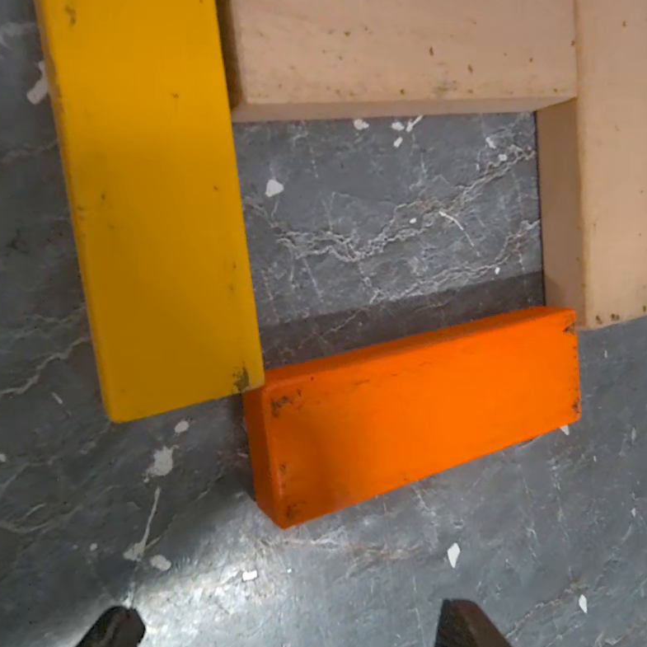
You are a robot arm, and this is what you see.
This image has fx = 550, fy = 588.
- Ignore everything else; how wide is the orange block near [412, 414]? Round it.
- About 3 cm.
- Distance from the yellow block near [138, 145] to the orange block near [412, 414]? Round it.
- ~8 cm
